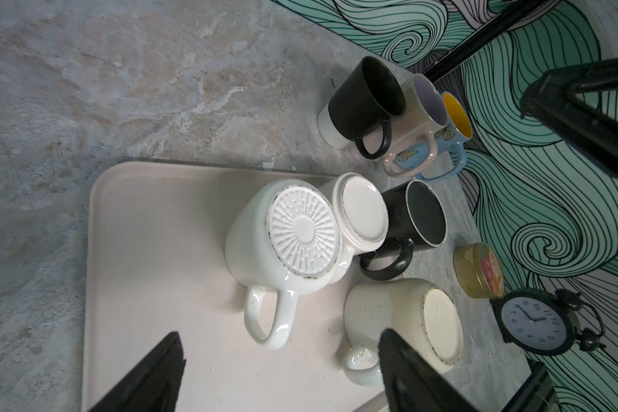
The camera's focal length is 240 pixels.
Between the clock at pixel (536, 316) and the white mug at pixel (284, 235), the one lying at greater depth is the clock.
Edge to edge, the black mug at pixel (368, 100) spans 0.092 m.
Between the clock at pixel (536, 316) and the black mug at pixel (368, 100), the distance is 0.508 m.
